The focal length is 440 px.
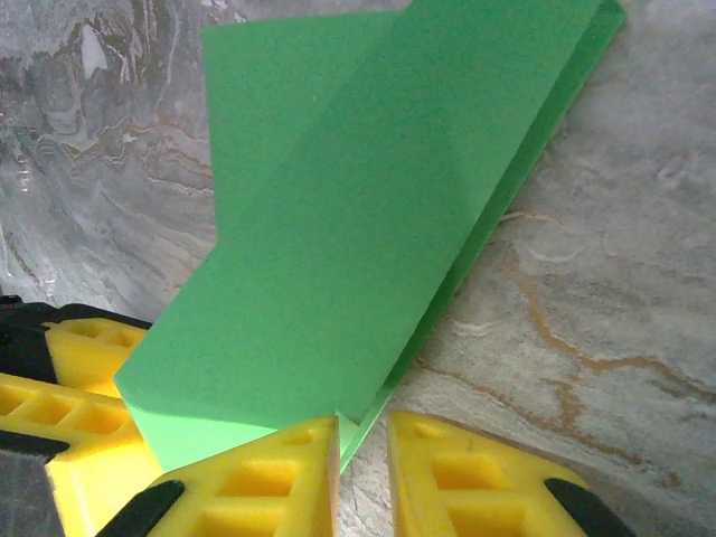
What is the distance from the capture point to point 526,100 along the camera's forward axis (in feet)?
0.212

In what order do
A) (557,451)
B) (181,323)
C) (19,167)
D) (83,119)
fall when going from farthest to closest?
1. (19,167)
2. (83,119)
3. (181,323)
4. (557,451)

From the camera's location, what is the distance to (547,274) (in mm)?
72

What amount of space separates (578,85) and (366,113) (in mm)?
35

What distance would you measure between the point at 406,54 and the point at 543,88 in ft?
0.078

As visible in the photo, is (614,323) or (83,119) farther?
(83,119)

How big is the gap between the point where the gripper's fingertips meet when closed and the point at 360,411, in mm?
5

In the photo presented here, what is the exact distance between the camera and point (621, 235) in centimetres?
6.4

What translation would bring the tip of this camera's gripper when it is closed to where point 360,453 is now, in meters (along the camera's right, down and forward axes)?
(-0.001, 0.012, 0.019)

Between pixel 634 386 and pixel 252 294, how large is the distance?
0.074m

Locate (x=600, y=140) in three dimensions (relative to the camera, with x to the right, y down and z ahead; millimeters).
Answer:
(35, -19, 63)

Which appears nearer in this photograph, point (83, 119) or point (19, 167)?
point (83, 119)

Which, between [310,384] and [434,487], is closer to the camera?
[434,487]

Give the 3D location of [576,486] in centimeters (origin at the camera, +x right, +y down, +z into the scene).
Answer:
(3.1, 3.1, 6.1)

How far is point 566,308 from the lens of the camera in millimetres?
72

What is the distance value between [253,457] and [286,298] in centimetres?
3.3

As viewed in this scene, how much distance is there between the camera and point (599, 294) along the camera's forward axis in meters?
0.068

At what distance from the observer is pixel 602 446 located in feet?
0.238

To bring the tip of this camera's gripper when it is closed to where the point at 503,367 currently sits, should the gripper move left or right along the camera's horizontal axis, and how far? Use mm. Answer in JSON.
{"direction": "right", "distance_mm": 26}

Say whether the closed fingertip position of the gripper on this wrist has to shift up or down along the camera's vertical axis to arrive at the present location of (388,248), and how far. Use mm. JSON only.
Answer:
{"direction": "up", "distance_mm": 39}

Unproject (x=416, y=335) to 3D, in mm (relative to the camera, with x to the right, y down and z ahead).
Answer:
(12, 14, 91)

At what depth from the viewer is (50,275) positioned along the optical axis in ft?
0.862

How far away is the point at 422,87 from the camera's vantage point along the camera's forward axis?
0.073 metres

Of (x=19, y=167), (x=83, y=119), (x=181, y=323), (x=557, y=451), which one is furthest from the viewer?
(x=19, y=167)

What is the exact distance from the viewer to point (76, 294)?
0.783ft

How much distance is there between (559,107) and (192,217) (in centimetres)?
11.3

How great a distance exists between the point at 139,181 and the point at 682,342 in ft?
0.548
